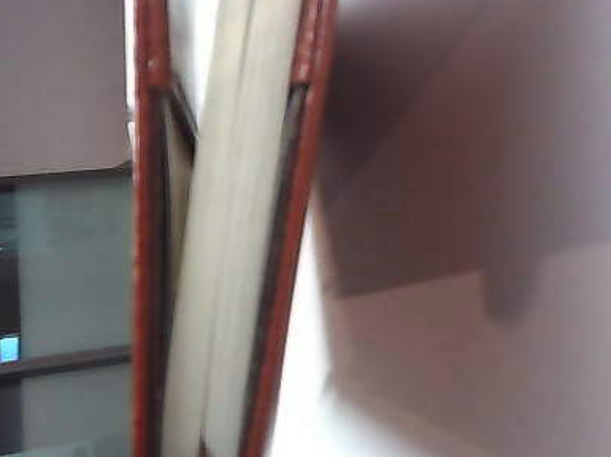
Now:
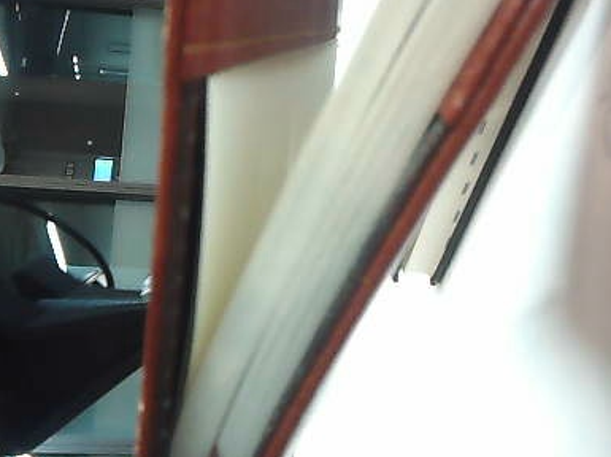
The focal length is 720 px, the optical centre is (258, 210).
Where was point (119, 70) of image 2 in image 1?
[13, 245]
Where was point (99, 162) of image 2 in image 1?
[3, 342]
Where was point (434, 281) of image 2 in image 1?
hidden
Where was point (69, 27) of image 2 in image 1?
out of view
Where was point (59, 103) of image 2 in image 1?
out of view
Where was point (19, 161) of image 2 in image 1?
out of view
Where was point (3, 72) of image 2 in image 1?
out of view
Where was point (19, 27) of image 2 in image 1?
out of view
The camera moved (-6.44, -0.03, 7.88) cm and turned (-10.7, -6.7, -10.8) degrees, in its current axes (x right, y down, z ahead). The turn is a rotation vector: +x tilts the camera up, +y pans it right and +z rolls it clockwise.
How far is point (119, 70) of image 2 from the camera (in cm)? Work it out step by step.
In image 1: (13, 245)
Lens distortion: small
Corrected for the turn = (13, 245) rotated by (10.7, 6.7, 10.8) degrees = (111, 73)
Disparity in x = 111 - 119 = -8 px, too small to triangulate
Depth by eye ~ 371.3 cm
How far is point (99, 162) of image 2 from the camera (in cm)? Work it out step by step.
In image 1: (3, 342)
Lens distortion: small
Corrected for the turn = (3, 342) rotated by (10.7, 6.7, 10.8) degrees = (90, 165)
Disparity in x = 90 - 99 = -9 px, too small to triangulate
Depth by eye ~ 355.5 cm
